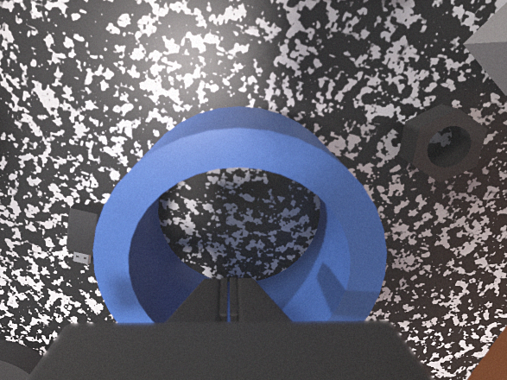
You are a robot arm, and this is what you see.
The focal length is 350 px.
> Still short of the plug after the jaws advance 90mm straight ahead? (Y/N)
N.
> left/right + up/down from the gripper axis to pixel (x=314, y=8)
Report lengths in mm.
33 right; 100 up
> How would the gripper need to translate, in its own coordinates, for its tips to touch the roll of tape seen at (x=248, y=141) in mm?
6 right; 54 up; 12 back
